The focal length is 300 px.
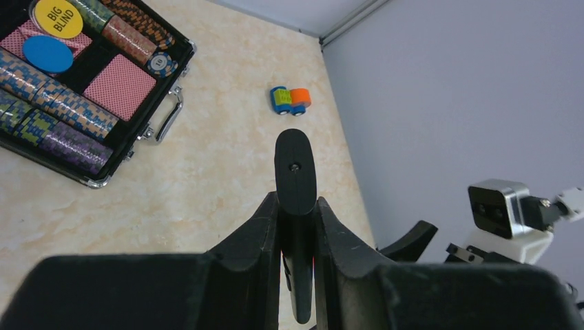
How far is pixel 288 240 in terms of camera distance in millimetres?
117

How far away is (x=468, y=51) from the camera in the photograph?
26.37 inches

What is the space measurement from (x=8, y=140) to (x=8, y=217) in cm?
8.8

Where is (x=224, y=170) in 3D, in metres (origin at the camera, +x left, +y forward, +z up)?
(0.133, 0.546, -0.011)

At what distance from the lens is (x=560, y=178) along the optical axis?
1.889ft

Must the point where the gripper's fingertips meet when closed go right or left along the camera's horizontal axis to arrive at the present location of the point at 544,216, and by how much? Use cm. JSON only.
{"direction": "right", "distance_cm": 18.5}

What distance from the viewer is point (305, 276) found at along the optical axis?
132 millimetres

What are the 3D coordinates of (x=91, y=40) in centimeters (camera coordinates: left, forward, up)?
(30.1, 43.2, 18.3)

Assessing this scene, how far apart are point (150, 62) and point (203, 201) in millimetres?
243

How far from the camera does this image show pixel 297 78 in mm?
766

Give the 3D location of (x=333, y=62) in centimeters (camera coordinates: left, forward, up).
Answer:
(-11.5, 93.2, 32.3)

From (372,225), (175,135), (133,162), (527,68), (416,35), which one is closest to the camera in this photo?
(133,162)

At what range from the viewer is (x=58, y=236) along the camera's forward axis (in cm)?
36.0

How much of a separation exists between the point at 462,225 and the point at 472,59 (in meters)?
0.385

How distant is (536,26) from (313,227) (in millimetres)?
728

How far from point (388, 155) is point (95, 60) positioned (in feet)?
2.256

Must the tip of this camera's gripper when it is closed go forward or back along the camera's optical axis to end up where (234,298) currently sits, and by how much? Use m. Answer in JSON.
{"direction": "back", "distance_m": 0.098}

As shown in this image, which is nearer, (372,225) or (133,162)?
(133,162)

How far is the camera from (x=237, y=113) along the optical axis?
23.69 inches

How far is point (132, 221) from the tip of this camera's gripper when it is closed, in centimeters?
36.3

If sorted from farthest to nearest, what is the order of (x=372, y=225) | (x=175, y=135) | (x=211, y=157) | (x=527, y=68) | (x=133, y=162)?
(x=372, y=225), (x=527, y=68), (x=211, y=157), (x=175, y=135), (x=133, y=162)

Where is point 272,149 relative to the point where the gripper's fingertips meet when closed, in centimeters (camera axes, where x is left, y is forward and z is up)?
(5.3, 49.2, 5.3)

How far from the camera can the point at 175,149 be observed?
49.2cm

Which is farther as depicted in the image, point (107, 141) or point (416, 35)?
point (416, 35)

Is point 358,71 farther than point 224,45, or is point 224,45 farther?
point 358,71

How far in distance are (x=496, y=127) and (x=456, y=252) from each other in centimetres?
51.0

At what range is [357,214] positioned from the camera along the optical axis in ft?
2.575
